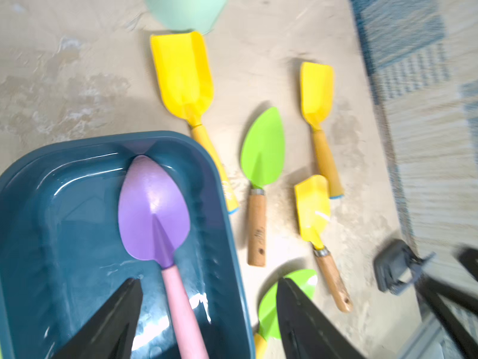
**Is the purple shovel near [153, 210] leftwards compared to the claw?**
Yes.

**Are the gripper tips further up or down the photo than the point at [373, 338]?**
Up.

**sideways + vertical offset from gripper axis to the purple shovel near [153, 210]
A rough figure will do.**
Left 6 cm, then down 4 cm.

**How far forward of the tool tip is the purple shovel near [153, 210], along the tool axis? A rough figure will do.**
Approx. 11 cm.

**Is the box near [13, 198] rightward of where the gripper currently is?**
No.

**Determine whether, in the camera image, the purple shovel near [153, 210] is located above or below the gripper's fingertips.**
Above.

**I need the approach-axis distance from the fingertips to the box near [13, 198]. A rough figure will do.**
Approx. 5 cm.

